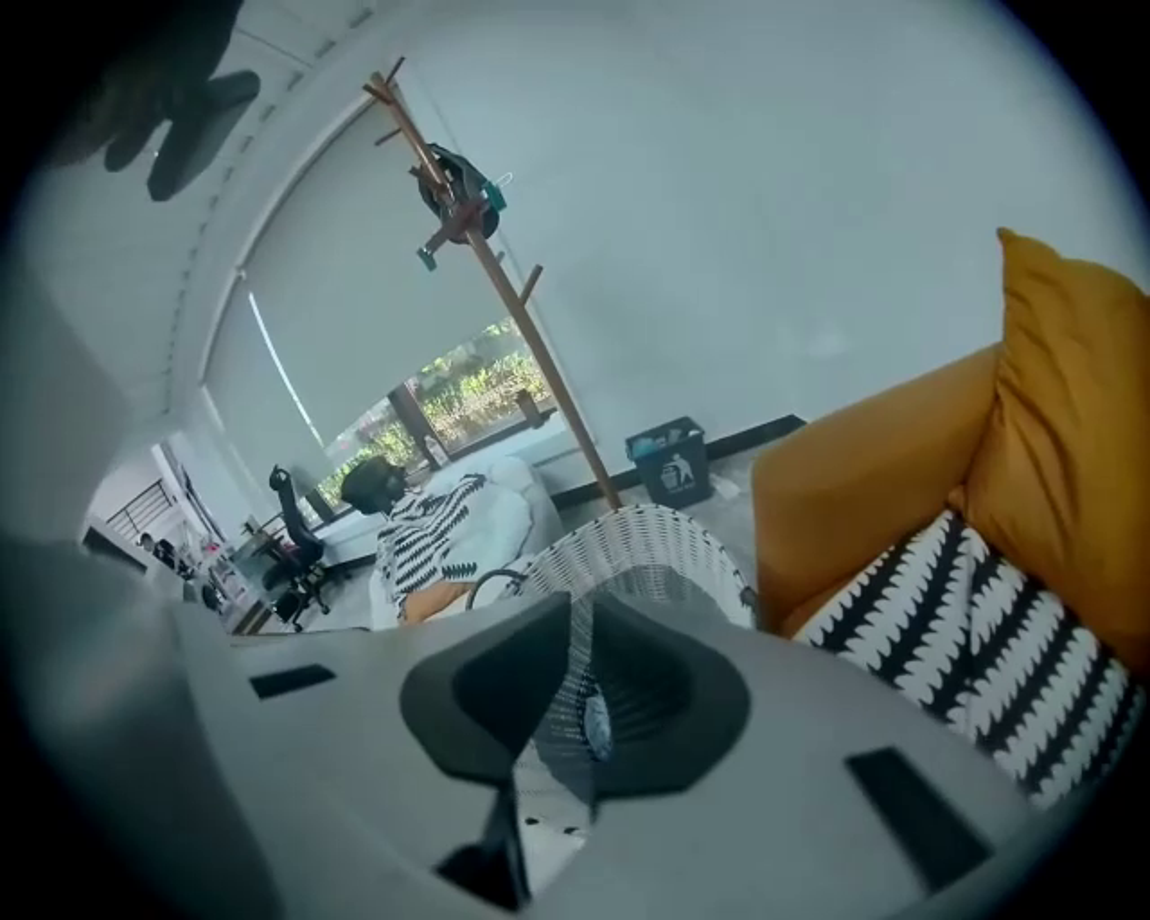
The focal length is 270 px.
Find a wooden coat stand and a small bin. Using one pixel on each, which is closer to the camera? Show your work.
Wooden coat stand: pixel (464, 216), depth ≈ 42.2 cm
Small bin: pixel (669, 455), depth ≈ 85.0 cm
Depths: 42.2 < 85.0
Closer: wooden coat stand
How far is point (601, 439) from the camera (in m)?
1.13
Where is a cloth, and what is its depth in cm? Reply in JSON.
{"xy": [453, 534], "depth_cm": 83.3}
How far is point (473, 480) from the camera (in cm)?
96.0
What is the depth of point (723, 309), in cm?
84.2
